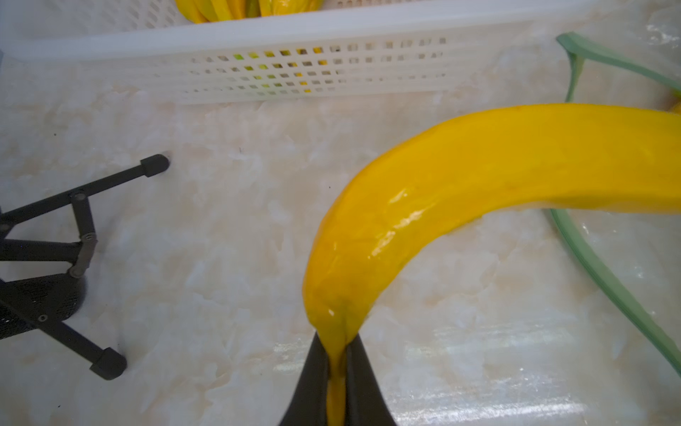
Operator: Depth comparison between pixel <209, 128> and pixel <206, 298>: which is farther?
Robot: Pixel <209, 128>.
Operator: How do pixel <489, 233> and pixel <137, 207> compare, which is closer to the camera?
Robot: Pixel <489, 233> is closest.
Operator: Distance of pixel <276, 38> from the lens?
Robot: The camera is 11.9 cm from pixel <276, 38>.
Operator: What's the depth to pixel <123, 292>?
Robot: Pixel <123, 292> sits about 21.2 cm away.
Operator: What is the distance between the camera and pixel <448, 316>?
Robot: That's 17.7 cm.
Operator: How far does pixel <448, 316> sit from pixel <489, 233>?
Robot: I'd say 6.7 cm.
